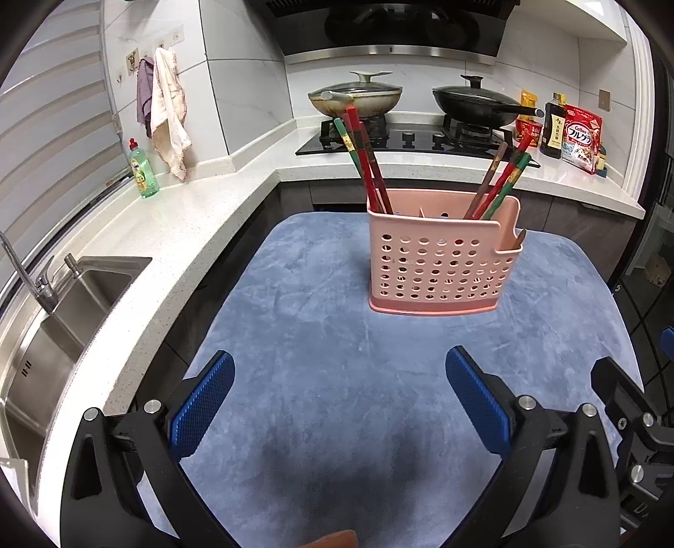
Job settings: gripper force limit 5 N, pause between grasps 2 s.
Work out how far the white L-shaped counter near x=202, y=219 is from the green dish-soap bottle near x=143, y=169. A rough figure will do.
around 479 millimeters

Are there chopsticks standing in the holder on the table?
Yes, there are.

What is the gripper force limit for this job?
5 N

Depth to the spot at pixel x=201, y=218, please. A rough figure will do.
around 478 millimeters

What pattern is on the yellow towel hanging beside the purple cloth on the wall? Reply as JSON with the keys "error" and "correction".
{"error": "The towel is not yellow.", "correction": "The towel hanging beside the purple cloth is whitish cream, with a few small coloured marks."}

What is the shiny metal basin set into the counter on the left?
It is a stainless steel kitchen sink.

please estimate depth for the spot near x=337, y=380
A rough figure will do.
around 269 millimeters

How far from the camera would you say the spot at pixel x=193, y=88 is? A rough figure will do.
around 493 millimeters

